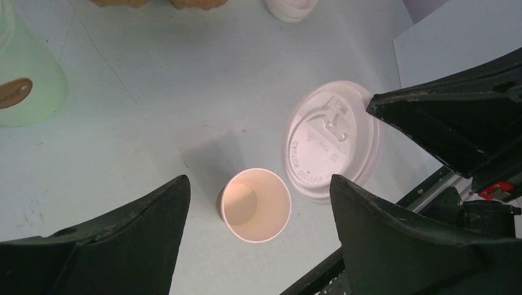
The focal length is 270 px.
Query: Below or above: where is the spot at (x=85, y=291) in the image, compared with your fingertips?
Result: In the image, the spot at (x=85, y=291) is below the fingertips.
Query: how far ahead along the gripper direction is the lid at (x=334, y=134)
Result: Around 5.5 centimetres forward.
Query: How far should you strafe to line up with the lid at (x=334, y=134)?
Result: I'd say 5.7 centimetres to the right.
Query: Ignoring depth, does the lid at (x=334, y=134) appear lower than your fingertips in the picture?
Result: No.
